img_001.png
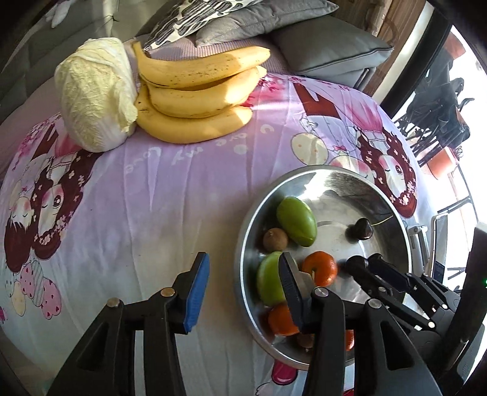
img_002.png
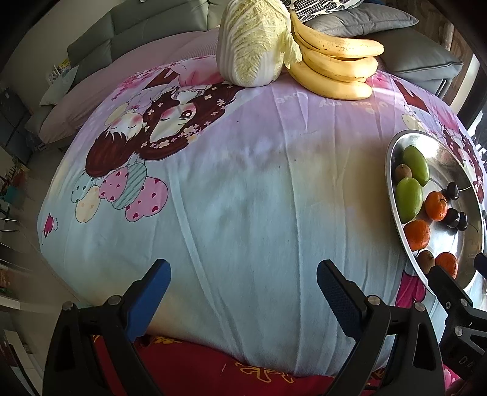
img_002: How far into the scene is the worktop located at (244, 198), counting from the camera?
about 19.5 cm
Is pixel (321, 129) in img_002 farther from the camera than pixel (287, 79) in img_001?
no
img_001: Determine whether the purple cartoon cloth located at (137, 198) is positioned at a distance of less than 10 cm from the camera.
no
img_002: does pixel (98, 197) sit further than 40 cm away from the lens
no
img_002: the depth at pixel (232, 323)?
about 14.7 cm
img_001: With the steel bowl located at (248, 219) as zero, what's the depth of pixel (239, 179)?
about 4.4 cm
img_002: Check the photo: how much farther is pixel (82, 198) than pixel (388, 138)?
about 3.2 cm
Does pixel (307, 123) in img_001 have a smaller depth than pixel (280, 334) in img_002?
no
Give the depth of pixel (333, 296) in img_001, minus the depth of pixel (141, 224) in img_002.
-12.9 cm
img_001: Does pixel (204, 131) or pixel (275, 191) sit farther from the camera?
pixel (204, 131)
